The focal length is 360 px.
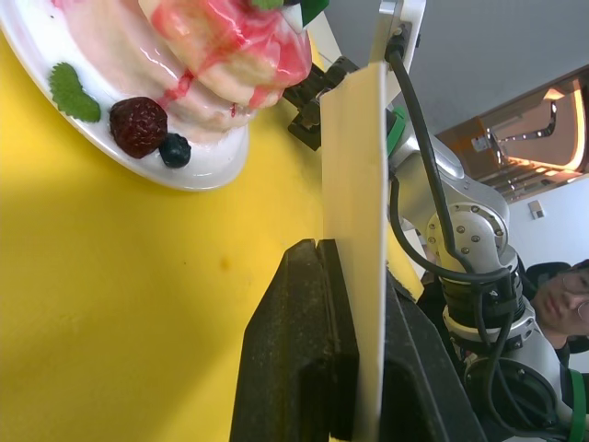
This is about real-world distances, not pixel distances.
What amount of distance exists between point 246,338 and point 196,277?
0.297 feet

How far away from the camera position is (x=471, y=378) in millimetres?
283

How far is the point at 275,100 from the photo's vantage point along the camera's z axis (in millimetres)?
161

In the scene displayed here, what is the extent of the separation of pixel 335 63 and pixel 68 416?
0.244 m

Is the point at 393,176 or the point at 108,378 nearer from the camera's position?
the point at 108,378

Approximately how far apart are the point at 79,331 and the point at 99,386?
0.017 m

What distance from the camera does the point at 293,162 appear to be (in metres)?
0.271

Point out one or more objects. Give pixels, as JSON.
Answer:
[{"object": "box", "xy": [360, 185]}]

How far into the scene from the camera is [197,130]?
153mm

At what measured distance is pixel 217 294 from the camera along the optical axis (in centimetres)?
15.6

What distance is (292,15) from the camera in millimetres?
134

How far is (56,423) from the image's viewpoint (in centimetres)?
9.3

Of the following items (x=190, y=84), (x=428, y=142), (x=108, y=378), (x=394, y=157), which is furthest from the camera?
(x=394, y=157)

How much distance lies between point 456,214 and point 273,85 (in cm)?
17.1

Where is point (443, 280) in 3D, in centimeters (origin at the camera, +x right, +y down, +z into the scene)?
(11.5, 4.4, 28.0)

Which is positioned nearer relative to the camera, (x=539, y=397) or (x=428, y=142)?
(x=428, y=142)

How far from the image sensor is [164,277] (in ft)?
0.445

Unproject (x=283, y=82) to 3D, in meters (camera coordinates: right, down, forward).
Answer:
(-0.004, -0.056, 0.145)
